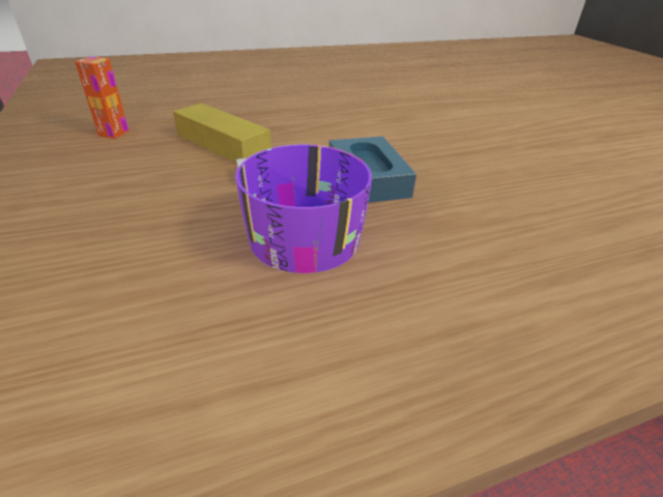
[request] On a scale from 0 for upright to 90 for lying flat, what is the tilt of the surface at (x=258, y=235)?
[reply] 6 deg
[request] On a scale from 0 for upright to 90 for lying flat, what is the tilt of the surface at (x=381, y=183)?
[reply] 0 deg
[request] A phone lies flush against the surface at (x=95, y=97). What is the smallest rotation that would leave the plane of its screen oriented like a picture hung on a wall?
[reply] 0 deg
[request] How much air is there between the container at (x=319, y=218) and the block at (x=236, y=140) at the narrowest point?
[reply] 10.1 cm
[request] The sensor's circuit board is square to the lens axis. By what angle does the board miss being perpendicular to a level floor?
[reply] 38 deg
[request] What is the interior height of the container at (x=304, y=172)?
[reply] 6.2 cm
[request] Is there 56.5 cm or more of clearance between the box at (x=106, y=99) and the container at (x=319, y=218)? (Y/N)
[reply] N
